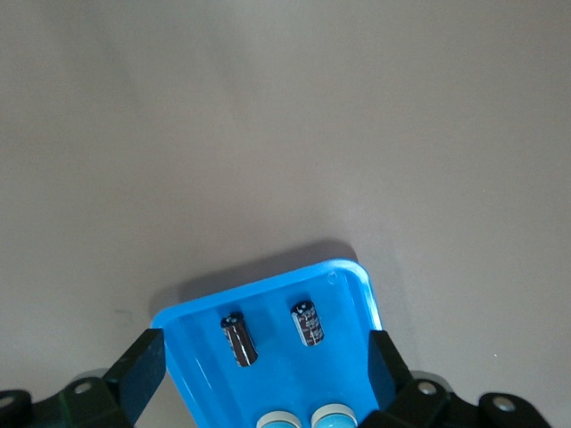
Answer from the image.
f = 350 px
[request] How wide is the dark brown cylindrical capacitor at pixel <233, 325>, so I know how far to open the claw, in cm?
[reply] Around 2.5 cm.
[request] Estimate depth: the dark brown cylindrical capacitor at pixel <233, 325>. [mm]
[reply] Around 402 mm.
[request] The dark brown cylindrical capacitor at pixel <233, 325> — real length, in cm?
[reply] Around 6.6 cm.
